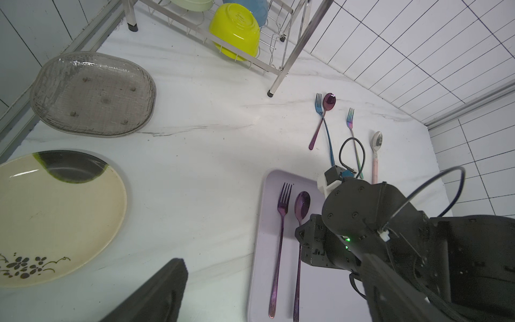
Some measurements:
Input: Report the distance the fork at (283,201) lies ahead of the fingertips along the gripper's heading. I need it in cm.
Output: 23.2
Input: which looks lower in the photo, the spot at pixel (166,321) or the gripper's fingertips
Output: The spot at pixel (166,321)
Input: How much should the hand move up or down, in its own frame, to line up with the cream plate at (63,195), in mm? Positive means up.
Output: -57
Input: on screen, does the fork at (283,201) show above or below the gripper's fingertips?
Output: Above
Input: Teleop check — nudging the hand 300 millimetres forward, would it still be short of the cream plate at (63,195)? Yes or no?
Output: No
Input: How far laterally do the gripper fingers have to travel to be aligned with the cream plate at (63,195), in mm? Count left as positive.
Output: 263
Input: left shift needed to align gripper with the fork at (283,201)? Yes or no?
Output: No
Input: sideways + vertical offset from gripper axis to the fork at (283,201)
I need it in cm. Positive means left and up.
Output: -4.3, -14.9
